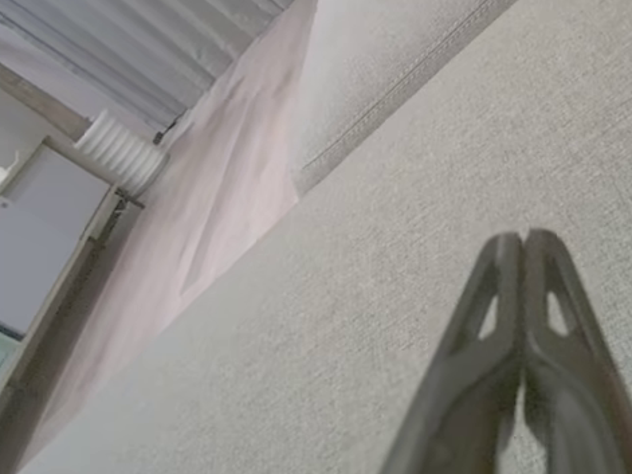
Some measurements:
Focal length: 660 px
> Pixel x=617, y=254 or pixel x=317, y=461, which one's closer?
Pixel x=617, y=254 is closest.
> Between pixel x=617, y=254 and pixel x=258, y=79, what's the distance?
I get 115.2 inches.
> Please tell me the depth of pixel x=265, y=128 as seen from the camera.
94.8 inches from the camera.
